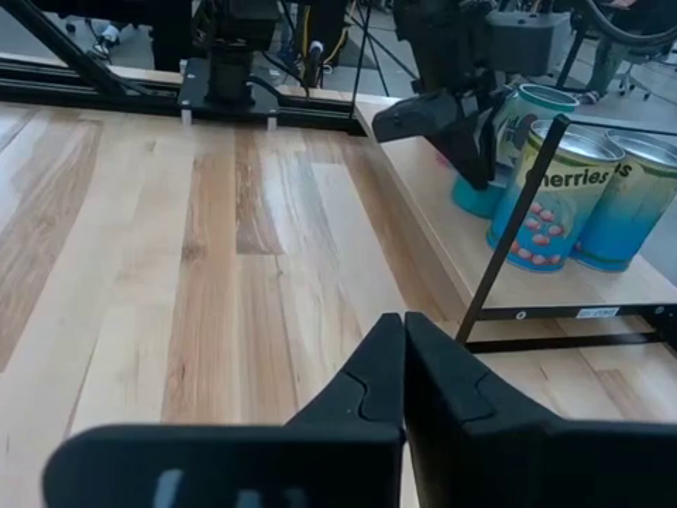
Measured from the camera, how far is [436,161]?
19.88 inches

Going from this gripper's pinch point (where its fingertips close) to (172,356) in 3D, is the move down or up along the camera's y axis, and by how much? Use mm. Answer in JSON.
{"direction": "down", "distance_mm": 47}

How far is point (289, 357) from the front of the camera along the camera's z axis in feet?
1.015

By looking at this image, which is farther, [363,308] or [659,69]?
[659,69]

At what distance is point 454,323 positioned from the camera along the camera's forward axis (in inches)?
14.25

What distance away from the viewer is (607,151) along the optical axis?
316 millimetres

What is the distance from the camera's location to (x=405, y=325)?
9.6cm

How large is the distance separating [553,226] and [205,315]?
0.265 m

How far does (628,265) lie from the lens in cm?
37.8

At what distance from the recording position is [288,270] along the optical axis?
15.11 inches

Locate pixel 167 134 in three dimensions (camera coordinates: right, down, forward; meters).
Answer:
(-0.206, -0.144, 0.554)

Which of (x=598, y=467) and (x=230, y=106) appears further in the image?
(x=230, y=106)

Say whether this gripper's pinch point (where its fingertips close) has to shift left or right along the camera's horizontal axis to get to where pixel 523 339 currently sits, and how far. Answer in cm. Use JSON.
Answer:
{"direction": "right", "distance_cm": 13.4}

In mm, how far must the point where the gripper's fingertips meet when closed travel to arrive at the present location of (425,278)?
302

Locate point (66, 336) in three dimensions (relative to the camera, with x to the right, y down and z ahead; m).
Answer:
(-0.174, 0.053, 0.295)

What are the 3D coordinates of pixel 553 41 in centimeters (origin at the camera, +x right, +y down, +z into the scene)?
(15.0, -14.8, 30.8)

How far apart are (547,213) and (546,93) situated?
0.800 feet

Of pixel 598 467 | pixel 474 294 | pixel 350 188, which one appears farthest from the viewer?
pixel 350 188

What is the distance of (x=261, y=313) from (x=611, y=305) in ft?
0.875

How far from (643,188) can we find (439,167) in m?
0.209

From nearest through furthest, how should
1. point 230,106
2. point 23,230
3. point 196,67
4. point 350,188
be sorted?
point 23,230
point 350,188
point 230,106
point 196,67

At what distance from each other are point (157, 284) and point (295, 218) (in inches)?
5.98

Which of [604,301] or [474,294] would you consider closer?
[474,294]

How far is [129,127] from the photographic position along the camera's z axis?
1.822 feet

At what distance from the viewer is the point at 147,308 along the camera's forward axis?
325 mm

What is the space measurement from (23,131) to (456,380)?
590mm

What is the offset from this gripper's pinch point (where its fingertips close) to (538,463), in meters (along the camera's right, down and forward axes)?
(0.003, 0.000, -0.069)
